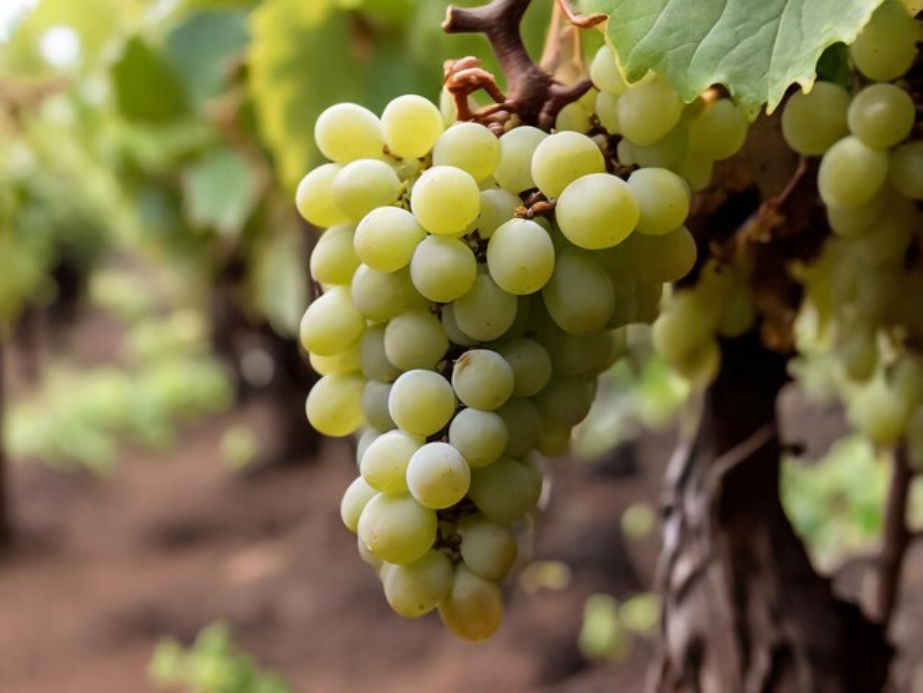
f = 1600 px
what depth is the bunch of grapes at <474, 322> at
I need it in cm.
The bunch of grapes at <474, 322> sits about 43.1 cm away.

How much is the distance from point <418, 115> to point <460, 314> (cm)?
About 5.6 cm.

Would you say the green grape at <597, 211> lies more than 100 cm from where the camera is? (Y/N)
N

Checking: how far is point <594, 217> from my camera right now (cm)?
It's about 42.0 cm away.

Along the viewing direction, how far away is point <460, 314> (cm)?
Looks like 43.3 cm.

I want to know how far point <418, 115> is from the camera. I need it in cm.
Approximately 44.0 cm.

How far off is point <792, 21> from whoever took this picture (cm)?
42.2 cm, roughly.

Determine the distance from the green grape at <597, 211> to the bunch of grapes at <474, 322>. I need it in cm.
They're about 4.5 cm apart.

